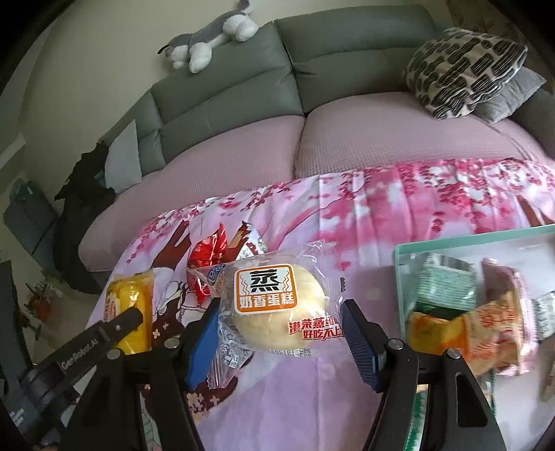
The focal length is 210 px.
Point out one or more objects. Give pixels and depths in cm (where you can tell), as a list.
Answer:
- patterned cushion (464,69)
- brown-edged packet (248,243): 23.6 cm
- Oreo pack (216,278)
- red snack (208,257): 21.8 cm
- clear-wrapped steamed cake (277,305)
- glass-sided box (450,239)

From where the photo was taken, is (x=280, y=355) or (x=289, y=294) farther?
(x=280, y=355)

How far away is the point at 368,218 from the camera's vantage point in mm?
241

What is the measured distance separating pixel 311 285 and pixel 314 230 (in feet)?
0.511

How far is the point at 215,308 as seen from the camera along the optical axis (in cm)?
10.5

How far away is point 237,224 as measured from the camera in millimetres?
318

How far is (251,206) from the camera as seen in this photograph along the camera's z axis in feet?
1.128

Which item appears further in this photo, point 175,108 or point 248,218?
point 175,108

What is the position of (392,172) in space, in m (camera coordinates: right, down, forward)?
(0.167, -0.109, 0.278)

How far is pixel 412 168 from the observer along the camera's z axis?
0.273 metres

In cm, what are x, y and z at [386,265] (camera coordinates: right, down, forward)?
(10.5, 2.1, 19.5)

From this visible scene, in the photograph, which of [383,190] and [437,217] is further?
[383,190]

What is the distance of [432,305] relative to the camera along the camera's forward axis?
12.9 centimetres

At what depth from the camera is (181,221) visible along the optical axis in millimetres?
391

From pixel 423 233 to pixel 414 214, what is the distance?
0.030 metres

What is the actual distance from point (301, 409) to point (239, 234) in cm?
19.7

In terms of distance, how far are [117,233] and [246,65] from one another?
904mm

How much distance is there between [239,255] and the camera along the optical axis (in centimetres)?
22.2
